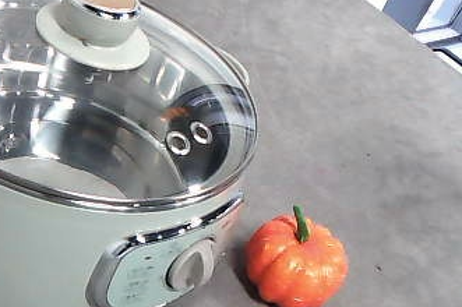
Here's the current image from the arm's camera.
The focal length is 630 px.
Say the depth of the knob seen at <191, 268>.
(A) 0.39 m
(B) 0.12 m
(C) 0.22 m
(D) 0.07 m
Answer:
(A) 0.39 m
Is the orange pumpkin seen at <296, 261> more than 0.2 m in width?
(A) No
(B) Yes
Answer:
(A) No
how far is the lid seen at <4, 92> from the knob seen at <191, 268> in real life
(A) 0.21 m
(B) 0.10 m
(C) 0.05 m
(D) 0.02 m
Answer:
(A) 0.21 m
